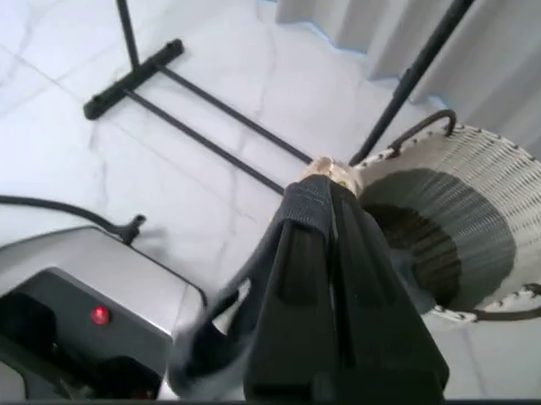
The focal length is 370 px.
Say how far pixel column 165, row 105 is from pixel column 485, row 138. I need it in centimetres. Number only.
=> 88.7
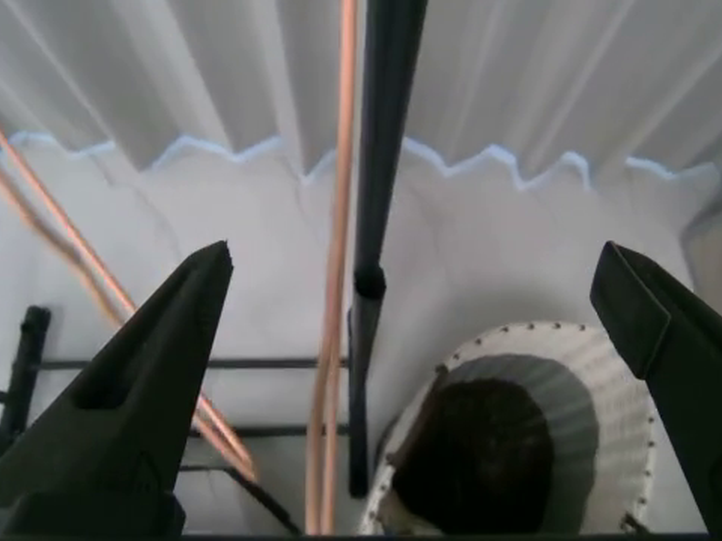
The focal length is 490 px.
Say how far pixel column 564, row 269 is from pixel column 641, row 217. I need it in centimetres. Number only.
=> 27.3
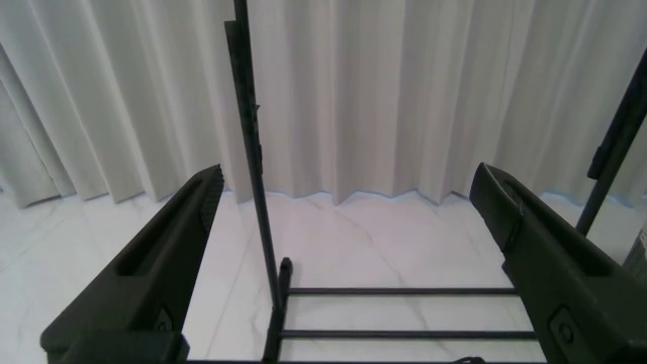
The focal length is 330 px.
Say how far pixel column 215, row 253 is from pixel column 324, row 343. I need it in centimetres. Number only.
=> 50.8
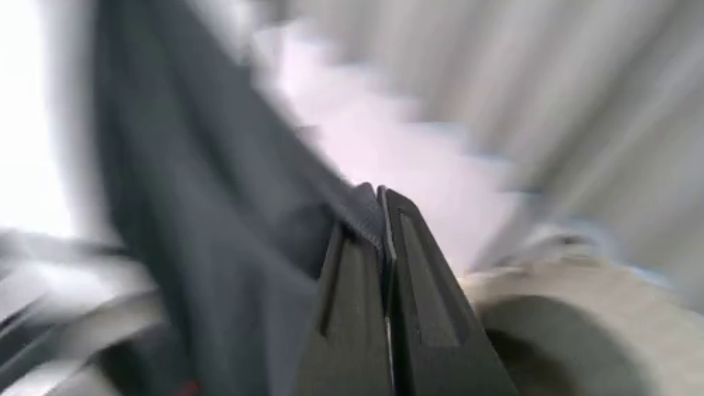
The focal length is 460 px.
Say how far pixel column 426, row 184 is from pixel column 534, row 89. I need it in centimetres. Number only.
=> 42.2
